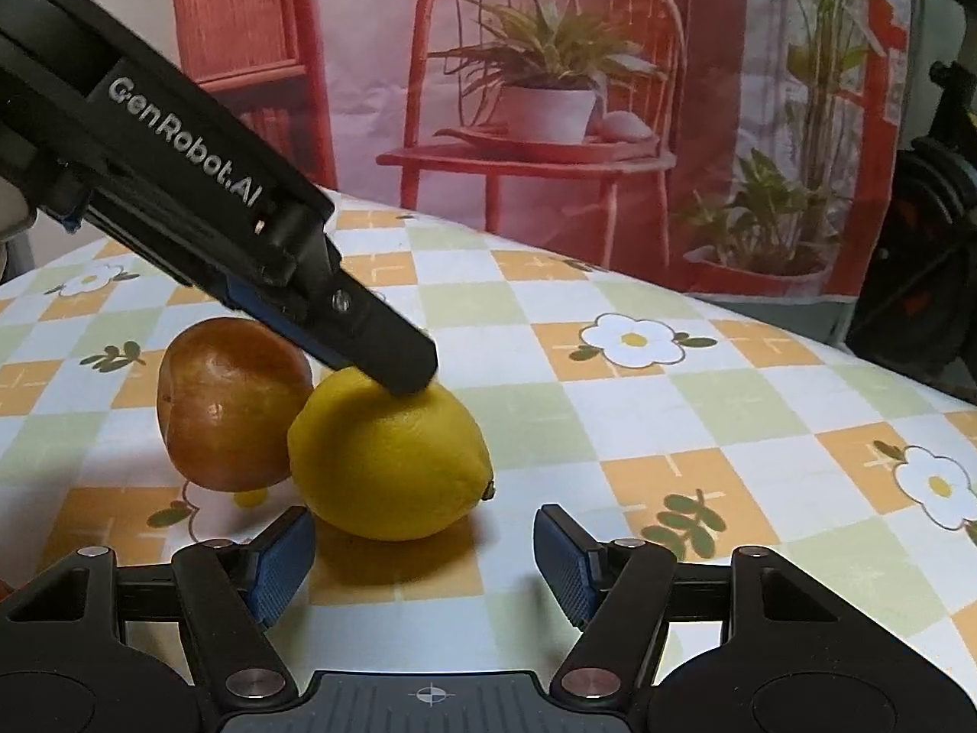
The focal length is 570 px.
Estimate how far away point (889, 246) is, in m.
0.860
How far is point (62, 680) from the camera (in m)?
0.049
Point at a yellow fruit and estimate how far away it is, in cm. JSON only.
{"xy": [384, 467], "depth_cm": 15.8}
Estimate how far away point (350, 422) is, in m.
0.160
